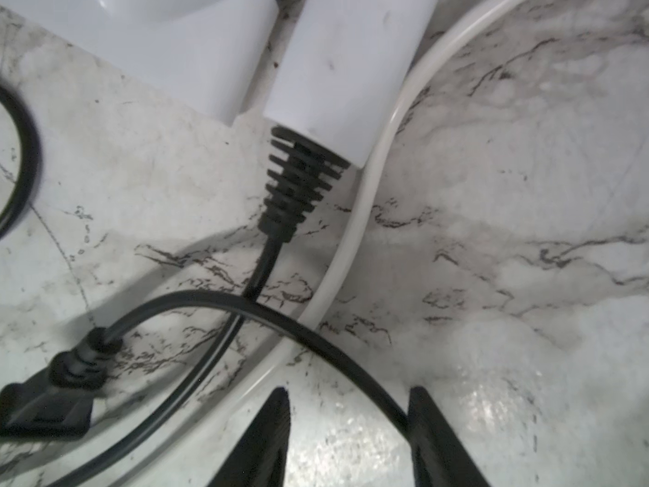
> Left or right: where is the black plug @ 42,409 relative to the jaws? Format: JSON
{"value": "left"}
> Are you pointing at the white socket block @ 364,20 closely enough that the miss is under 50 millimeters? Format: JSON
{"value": false}
